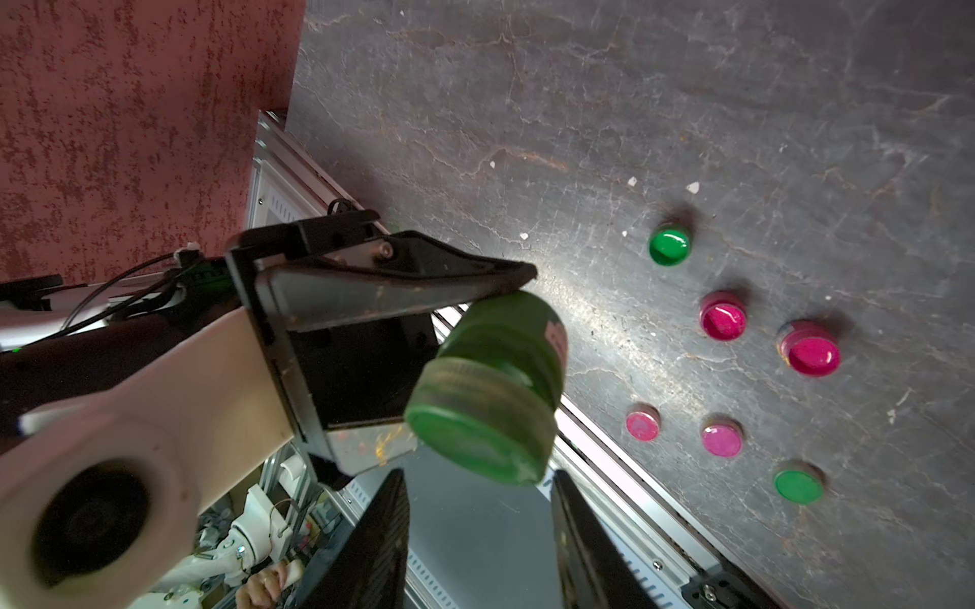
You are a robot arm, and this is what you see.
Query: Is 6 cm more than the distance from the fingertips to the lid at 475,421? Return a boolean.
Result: True
